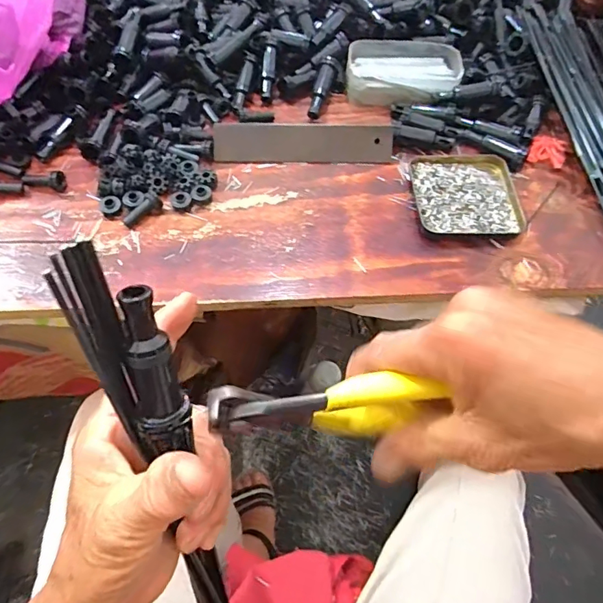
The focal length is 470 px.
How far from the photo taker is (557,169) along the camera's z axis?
47.7 cm

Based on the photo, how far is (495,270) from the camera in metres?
0.42

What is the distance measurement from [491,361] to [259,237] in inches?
11.04

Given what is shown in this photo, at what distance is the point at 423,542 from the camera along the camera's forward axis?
0.49 metres

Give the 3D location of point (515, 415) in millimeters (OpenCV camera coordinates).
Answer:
(83, 44, 183)

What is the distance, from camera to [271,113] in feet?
1.65

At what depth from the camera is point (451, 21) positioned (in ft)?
1.73

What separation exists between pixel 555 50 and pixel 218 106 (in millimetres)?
369

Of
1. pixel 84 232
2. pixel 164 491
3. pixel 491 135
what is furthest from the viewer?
pixel 491 135

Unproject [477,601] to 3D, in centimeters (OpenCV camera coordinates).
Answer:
(16.3, 27.7, 43.6)

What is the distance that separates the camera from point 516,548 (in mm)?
493

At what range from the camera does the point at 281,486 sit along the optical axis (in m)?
1.00

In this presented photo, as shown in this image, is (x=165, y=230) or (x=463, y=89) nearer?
(x=165, y=230)

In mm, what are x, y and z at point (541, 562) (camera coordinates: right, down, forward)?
(481, 522, 943)

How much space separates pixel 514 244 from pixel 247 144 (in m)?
0.27

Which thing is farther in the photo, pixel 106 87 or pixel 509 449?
pixel 106 87

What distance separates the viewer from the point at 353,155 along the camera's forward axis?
47.5cm

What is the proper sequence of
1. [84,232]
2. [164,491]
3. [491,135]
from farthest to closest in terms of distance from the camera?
1. [491,135]
2. [84,232]
3. [164,491]

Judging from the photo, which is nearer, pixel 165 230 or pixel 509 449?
pixel 509 449

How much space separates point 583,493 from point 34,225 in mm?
450

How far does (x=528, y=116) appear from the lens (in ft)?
1.61

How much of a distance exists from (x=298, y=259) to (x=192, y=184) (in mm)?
126

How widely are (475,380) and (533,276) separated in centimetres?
26.9
